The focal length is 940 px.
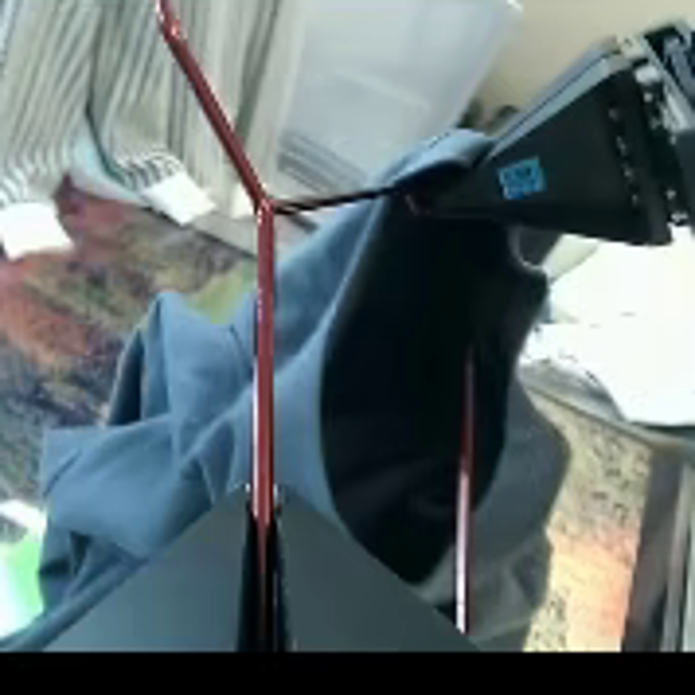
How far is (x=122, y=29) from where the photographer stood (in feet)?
3.367

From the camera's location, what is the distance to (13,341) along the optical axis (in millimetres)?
834

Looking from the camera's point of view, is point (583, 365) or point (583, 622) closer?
point (583, 622)

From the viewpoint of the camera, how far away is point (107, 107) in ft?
3.510

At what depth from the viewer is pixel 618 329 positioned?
1.240m

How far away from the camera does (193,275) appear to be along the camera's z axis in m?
1.026

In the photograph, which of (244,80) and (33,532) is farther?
(244,80)

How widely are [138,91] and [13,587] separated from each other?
658 millimetres

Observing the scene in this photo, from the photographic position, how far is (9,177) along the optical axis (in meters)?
0.999

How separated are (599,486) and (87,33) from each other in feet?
2.327

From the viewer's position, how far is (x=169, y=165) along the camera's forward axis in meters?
1.167

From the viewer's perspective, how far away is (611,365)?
1.147 m

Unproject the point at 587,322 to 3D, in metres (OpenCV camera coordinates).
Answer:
(0.311, -0.033, 1.230)

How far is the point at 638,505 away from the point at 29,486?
57.3 centimetres

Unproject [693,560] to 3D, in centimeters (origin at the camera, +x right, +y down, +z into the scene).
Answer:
(31.7, 19.6, 87.7)

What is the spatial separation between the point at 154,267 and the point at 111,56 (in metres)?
0.246

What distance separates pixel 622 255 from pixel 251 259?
648mm

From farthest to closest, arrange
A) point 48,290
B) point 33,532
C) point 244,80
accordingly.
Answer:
point 244,80, point 48,290, point 33,532

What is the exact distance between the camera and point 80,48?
0.994m

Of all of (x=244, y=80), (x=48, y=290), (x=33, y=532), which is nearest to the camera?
(x=33, y=532)

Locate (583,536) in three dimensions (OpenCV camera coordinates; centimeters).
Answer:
(21.4, 17.2, 86.1)

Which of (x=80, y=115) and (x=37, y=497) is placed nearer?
(x=37, y=497)

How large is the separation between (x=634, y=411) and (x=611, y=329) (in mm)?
191
